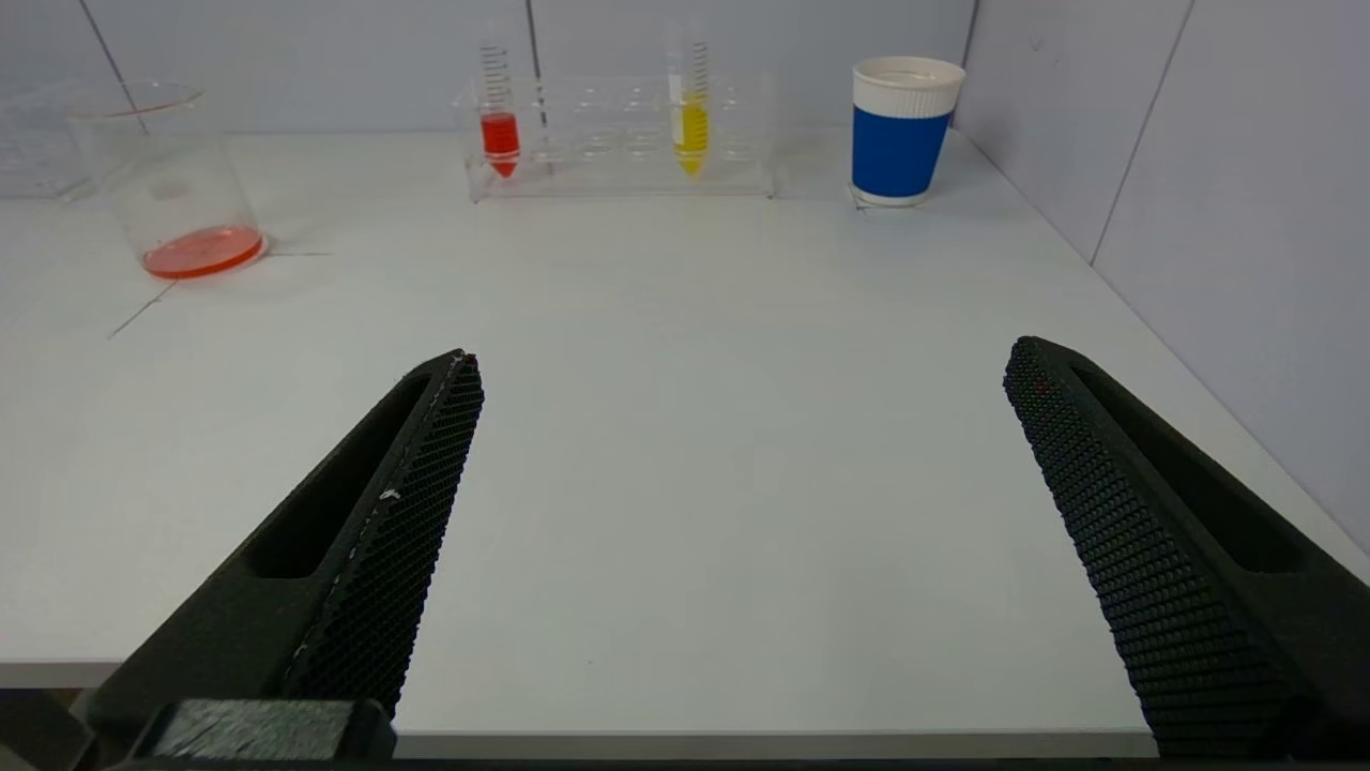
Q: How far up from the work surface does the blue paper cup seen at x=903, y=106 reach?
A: About 90 millimetres.
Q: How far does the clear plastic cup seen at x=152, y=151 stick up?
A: About 104 millimetres.
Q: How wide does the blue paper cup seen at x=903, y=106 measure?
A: About 63 millimetres.
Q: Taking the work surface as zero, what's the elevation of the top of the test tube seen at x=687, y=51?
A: About 110 millimetres.
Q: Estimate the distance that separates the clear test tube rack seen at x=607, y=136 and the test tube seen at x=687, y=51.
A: About 146 millimetres.
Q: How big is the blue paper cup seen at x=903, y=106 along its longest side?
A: About 109 millimetres.
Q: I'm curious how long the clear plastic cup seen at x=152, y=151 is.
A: About 127 millimetres.
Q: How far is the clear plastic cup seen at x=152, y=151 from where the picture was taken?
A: About 404 millimetres.
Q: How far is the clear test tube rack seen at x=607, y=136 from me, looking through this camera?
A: About 619 millimetres.
